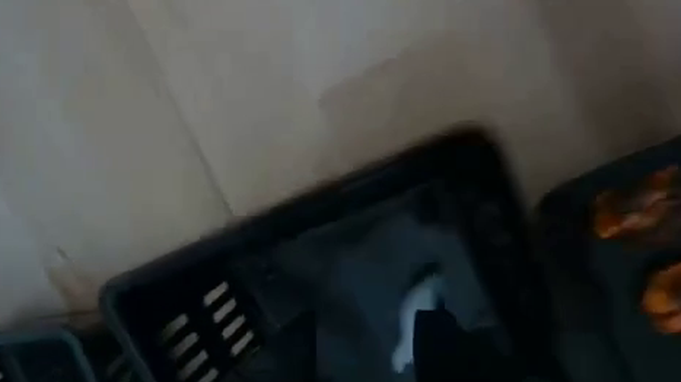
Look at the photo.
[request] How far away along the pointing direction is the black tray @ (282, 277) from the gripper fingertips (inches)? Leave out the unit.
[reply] 2.4
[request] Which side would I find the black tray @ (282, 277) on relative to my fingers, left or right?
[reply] left
